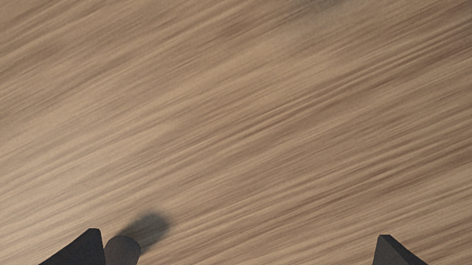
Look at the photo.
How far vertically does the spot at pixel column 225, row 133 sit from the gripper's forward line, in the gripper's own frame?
up by 0.007 m
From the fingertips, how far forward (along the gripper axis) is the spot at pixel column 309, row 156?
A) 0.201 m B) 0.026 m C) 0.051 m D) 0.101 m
D)
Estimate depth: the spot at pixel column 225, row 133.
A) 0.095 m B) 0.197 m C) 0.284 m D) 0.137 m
B)
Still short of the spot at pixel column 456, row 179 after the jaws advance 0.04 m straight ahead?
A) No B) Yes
B)
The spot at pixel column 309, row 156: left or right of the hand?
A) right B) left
A)
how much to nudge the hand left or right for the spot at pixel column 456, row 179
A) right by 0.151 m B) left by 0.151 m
A)
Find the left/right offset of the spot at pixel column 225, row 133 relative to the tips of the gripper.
left by 0.009 m
